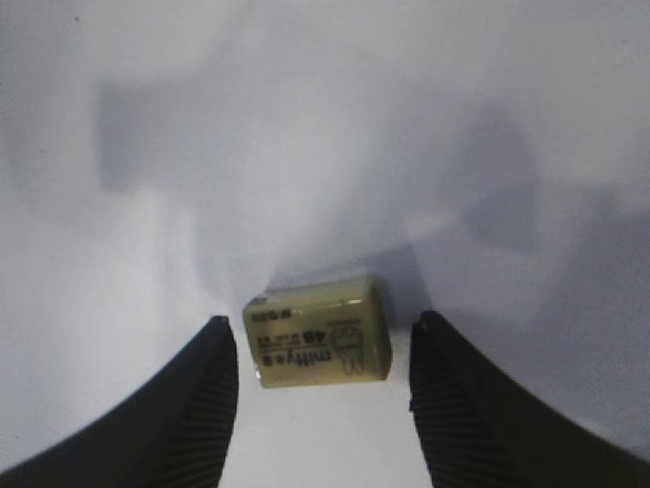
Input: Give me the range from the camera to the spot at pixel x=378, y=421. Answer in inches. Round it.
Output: approximately 5 in
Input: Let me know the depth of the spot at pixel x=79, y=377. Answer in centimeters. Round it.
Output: approximately 15 cm
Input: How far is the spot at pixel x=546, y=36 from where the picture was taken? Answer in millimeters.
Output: approximately 100 mm
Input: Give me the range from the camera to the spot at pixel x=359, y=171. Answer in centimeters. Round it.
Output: approximately 11 cm
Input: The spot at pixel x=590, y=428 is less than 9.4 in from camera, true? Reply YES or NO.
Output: YES
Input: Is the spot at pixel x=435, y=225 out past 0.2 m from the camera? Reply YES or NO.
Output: NO
